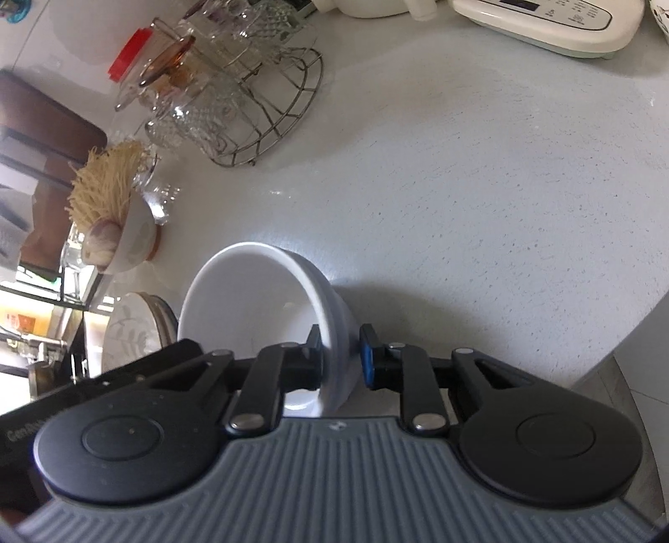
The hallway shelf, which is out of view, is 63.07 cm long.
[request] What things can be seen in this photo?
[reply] There is a black gripper, white bowls, some glassware on a round wire rack, a stack of plates and part of a white appliance with buttons on a pale counter.
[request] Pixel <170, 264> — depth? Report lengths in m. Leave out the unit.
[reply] 0.324
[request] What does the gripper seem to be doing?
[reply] It seems to be gripping or about to grip the rim of a white bowl.
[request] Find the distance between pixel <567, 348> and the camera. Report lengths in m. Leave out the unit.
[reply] 0.123
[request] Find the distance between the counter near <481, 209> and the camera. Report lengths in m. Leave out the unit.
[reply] 0.167
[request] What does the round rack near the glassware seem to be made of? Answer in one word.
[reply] Metal
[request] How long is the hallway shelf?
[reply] The hallway shelf is 63.07 cm long.
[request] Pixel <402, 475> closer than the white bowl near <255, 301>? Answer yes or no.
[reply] Yes.
